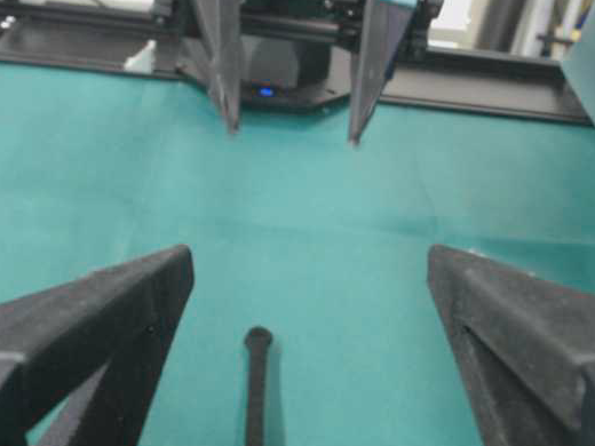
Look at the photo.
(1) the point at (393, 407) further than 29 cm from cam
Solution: Yep
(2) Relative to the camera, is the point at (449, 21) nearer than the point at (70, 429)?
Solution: Nope
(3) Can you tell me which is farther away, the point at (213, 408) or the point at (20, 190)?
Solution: The point at (20, 190), by depth.
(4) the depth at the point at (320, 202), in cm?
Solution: Approximately 63.9 cm.
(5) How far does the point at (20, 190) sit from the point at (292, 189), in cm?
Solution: Approximately 22.3 cm.
